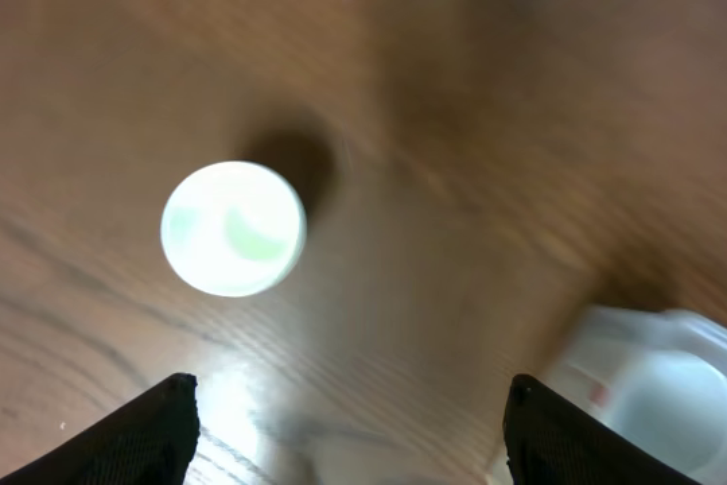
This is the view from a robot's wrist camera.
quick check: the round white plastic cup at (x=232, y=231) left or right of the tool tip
I'd say left.

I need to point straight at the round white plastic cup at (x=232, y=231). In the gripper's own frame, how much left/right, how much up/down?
The alignment correction needed for the round white plastic cup at (x=232, y=231) in the gripper's frame is 0.08m left and 0.06m down.

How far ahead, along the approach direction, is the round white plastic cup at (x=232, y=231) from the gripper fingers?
The round white plastic cup at (x=232, y=231) is 0.21m ahead.

